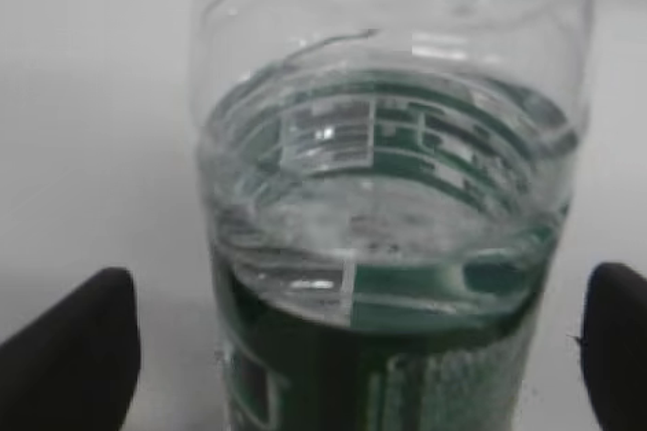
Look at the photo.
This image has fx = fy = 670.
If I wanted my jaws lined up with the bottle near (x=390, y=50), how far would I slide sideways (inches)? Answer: Something like 0.7 inches right.
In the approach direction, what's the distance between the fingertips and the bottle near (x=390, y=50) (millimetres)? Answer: 207 millimetres more.
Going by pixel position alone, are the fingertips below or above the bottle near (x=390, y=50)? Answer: The fingertips appear below the bottle near (x=390, y=50) in the photo.
